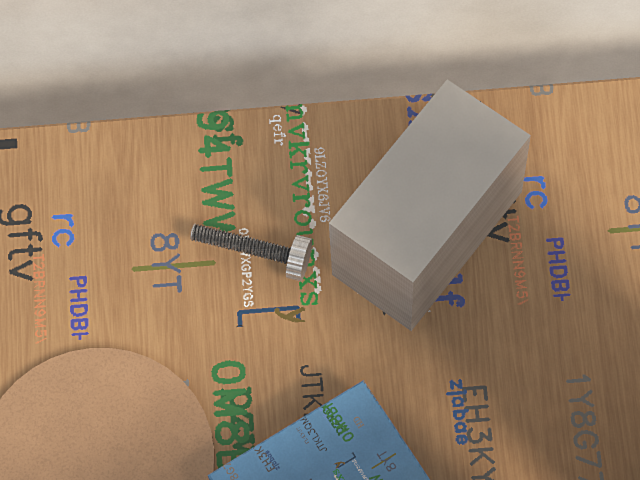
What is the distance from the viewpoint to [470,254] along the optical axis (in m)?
0.919

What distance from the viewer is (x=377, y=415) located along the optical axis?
2.854 feet

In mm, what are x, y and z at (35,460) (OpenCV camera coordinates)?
(-120, 93, 890)

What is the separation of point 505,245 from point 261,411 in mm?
130

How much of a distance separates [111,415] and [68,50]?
0.195 meters

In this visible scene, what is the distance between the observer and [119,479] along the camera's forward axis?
88.6 cm

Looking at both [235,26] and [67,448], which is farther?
[235,26]

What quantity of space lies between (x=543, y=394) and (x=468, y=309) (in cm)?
5.0

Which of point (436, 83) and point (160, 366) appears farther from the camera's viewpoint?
point (436, 83)

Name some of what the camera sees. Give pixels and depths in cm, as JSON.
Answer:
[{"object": "block", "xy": [428, 204], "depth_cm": 86.6}]

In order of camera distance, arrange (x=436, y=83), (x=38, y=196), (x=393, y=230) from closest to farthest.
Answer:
(x=393, y=230), (x=38, y=196), (x=436, y=83)

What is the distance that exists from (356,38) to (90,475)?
0.843 feet

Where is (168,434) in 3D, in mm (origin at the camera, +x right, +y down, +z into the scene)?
(-64, 82, 892)

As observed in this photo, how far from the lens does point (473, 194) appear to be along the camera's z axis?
0.867 metres

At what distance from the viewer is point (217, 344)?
2.987 feet

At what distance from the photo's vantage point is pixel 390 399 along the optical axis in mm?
899

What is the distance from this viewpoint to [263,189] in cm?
93.7

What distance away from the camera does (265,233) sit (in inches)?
36.57
